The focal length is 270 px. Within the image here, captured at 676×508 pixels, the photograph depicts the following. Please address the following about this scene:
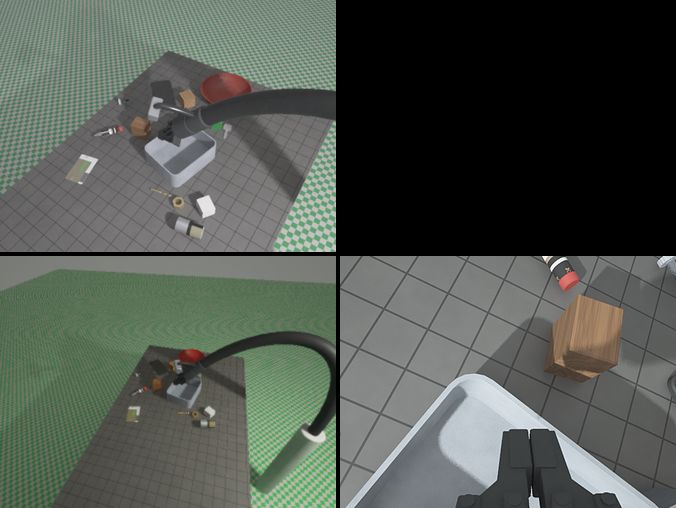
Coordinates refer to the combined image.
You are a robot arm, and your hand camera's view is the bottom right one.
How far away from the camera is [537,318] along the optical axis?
23.7 cm

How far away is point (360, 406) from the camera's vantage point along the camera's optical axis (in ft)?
0.623

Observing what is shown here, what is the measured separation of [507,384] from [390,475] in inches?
4.12

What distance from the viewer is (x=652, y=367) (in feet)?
0.824

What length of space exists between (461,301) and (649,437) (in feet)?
0.650

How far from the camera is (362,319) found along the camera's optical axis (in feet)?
0.672

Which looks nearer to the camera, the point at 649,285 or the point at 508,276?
the point at 508,276

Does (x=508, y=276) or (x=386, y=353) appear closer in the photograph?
(x=386, y=353)

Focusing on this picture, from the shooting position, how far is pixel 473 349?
218 mm

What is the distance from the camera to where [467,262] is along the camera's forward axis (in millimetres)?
236

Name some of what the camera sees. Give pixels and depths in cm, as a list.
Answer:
- block (585, 340): 18.0 cm

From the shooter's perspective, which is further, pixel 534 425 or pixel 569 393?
pixel 569 393

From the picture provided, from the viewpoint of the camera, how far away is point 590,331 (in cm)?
18.2

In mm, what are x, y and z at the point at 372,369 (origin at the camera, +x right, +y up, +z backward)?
(-100, 9, -198)

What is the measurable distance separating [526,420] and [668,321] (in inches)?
7.70

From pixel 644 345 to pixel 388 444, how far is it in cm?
23.7

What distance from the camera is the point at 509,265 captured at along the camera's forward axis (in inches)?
9.63

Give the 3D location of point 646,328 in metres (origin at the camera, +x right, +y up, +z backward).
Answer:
(0.134, 0.052, -0.260)
